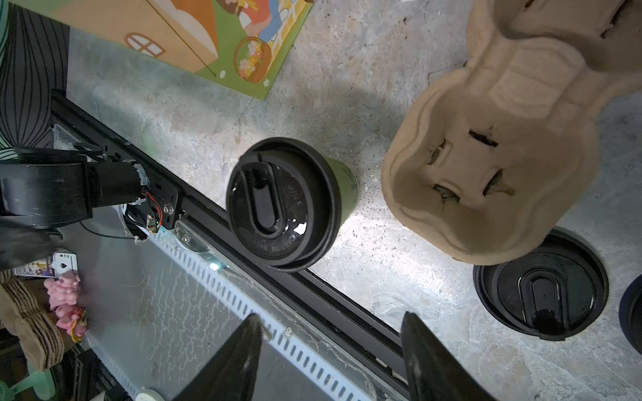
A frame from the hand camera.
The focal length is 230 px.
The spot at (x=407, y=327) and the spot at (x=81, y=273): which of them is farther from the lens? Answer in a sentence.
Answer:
My answer is the spot at (x=81, y=273).
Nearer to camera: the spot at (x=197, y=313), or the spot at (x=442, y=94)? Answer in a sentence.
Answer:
I'd say the spot at (x=442, y=94).
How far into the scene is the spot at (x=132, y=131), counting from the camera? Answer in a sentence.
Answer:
The spot at (x=132, y=131) sits about 15.1 inches away.
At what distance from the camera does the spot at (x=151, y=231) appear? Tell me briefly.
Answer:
14.7 inches or so.
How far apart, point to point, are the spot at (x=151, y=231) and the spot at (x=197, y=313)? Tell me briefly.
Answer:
roughly 5.8 inches
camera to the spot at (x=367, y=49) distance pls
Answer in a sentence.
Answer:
The camera is 8.9 inches from the spot at (x=367, y=49).
